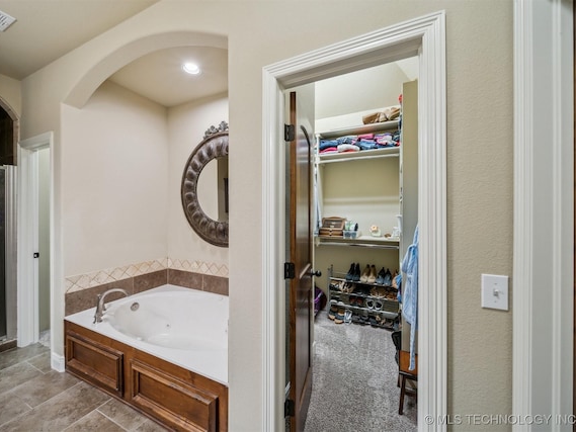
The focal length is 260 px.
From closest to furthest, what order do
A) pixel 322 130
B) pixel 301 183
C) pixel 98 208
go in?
1. pixel 301 183
2. pixel 98 208
3. pixel 322 130

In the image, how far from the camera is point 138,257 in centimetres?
277

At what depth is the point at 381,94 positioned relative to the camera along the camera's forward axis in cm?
308

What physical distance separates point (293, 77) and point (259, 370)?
1457 millimetres

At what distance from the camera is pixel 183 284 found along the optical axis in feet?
9.73

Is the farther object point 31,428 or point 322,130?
point 322,130

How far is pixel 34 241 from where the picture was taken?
8.54ft

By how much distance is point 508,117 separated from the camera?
0.88 meters

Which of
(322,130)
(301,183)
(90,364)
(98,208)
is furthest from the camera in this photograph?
(322,130)

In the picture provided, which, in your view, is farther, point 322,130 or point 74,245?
point 322,130

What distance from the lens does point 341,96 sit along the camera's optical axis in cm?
323

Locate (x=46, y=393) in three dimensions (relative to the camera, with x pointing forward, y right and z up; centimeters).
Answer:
(194, -183, -134)

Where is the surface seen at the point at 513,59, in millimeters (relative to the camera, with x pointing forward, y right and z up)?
(862, 743, 517)

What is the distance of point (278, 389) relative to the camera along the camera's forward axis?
50.3 inches

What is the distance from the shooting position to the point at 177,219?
3014mm

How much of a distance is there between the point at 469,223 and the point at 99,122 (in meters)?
2.99

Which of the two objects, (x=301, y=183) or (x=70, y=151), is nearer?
(x=301, y=183)

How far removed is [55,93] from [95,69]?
60 cm

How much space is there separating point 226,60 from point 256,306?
2.01 m

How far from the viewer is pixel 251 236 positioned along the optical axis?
1326mm

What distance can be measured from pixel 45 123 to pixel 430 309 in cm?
323

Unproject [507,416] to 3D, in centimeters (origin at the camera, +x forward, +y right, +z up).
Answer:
(89, 75, -69)

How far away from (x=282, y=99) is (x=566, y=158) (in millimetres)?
1088
